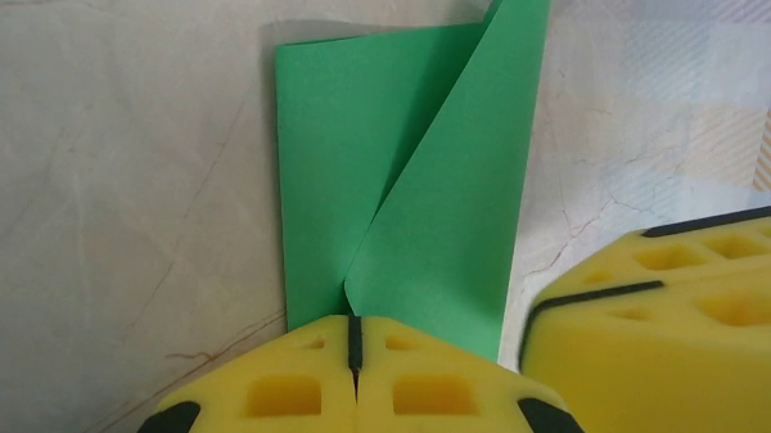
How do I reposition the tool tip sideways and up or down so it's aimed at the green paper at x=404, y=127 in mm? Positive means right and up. [9, 36]
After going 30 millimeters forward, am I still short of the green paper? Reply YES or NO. NO
